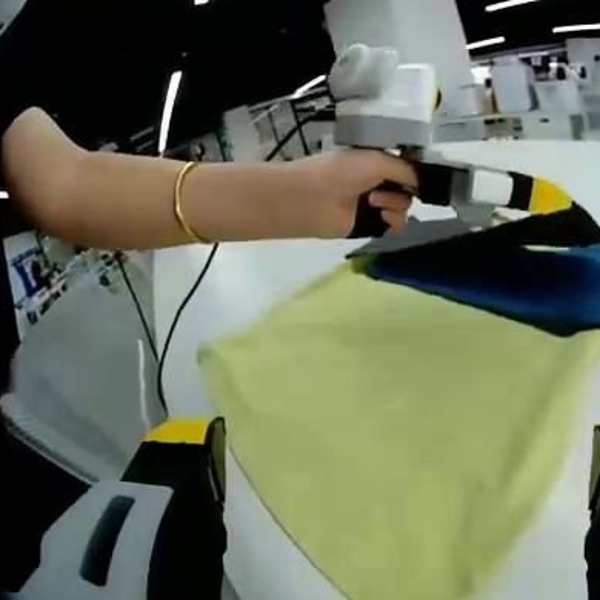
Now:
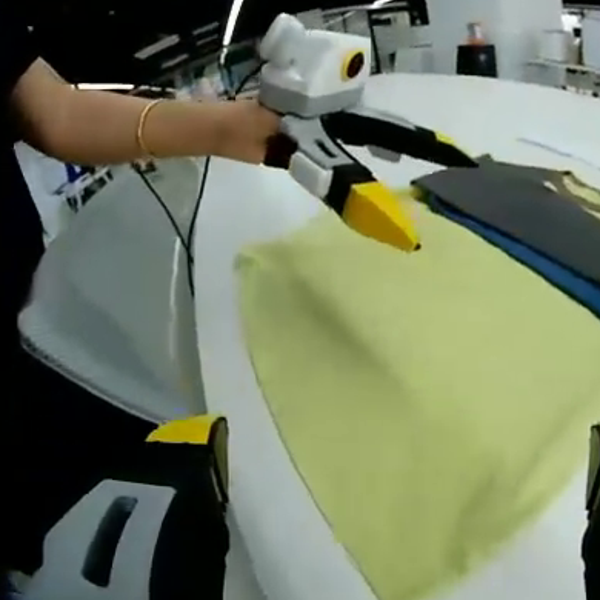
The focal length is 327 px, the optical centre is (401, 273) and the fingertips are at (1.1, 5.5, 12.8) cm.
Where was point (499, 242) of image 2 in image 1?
[436, 290]
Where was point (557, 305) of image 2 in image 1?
[503, 329]
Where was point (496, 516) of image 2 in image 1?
[490, 532]
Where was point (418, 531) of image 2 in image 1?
[416, 565]
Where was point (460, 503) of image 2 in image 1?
[452, 529]
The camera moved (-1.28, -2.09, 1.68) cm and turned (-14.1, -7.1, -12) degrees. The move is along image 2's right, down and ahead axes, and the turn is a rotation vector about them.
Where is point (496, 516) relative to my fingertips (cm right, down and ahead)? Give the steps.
Same point in image 1: (490, 532)
Lens distortion: large, but it has little effect on this depth
With the camera's turn undone = (490, 532) rotated by (14.1, 7.1, 12) degrees = (476, 441)
Disparity in y = 441 - 516 = -75 px
Pixels from centre = 441 - 273 = 168 px
Depth = (focal length × move down - pixels from centre × move ahead) / disparity = (327 × (-2.09) - 168 × 1.68) / (-75) = (-683.43 - 282.24) / (-75) = -965.67 / (-75) = 12.9 cm
Right of the camera ≈ 4.9 cm
Down from the camera ≈ 12.5 cm
Offset = (right, down, depth) - fingertips = (4.9, 12.5, 12.9) - (1.1, 5.5, 12.8) = (3.8, 7.0, 0.1) cm
Between the fingers? no
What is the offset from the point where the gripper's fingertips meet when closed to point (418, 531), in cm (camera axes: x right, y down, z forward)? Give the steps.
Same point in image 1: (416, 565)
Lens distortion: too large to triangulate
Depth ≈ 13.3 cm
Right of the camera ≈ 0.9 cm
Down from the camera ≈ 13.7 cm
Offset = (right, down, depth) - fingertips = (0.9, 13.7, 13.3) - (1.1, 5.5, 12.8) = (-0.2, 8.2, 0.5) cm
Between the fingers? no
